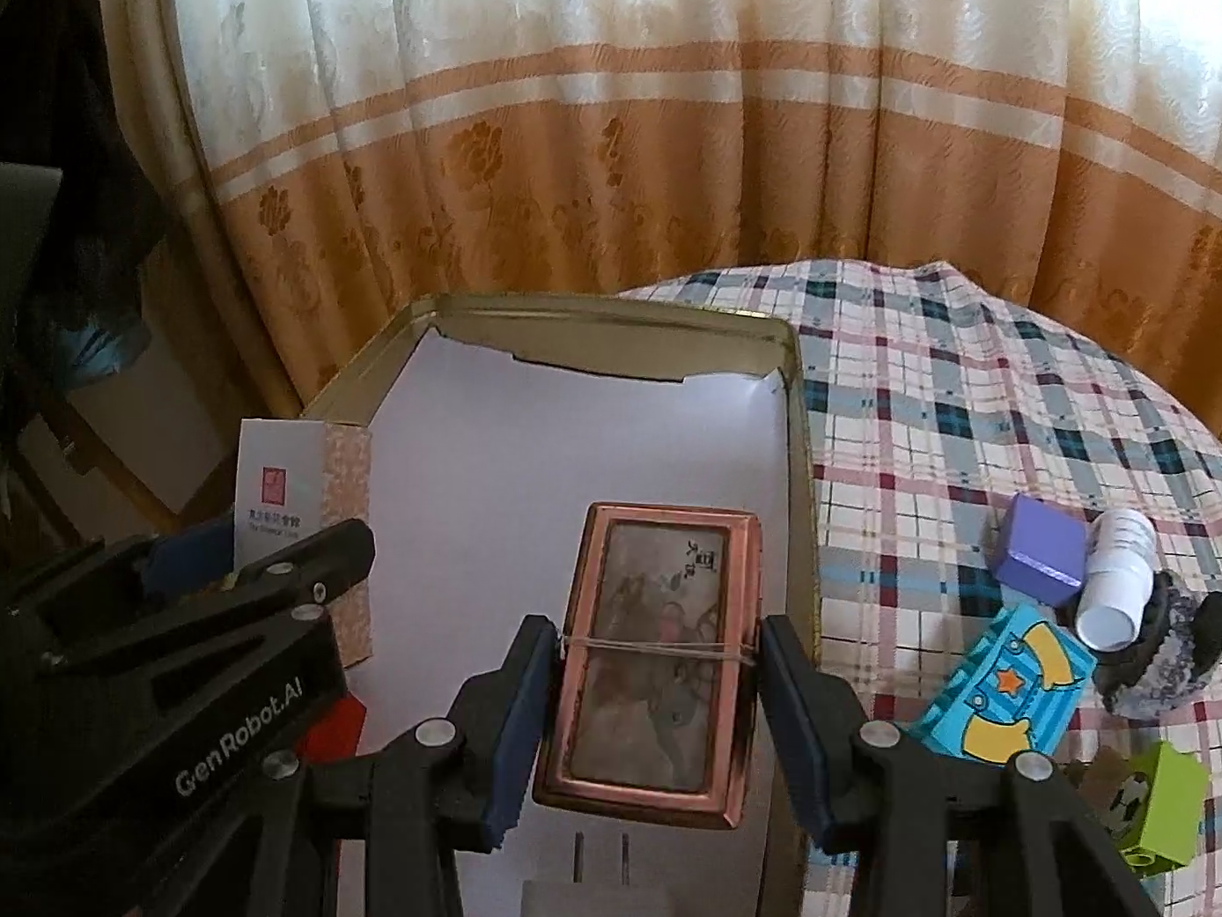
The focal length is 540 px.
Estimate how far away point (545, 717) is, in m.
0.103
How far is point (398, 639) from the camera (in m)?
0.172
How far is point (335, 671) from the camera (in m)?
0.084
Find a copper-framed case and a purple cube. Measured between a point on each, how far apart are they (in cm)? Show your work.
Copper-framed case: pixel (634, 675), depth ≈ 10.7 cm
Purple cube: pixel (1040, 551), depth ≈ 17.5 cm
Difference in the image plane ≈ 15.9 cm
Depth difference = 17.5 - 10.7 = 6.8 cm
Straight-line distance = √(difference in the image plane² + depth difference²) = √(15.9² + 6.8²) = 17.3 cm
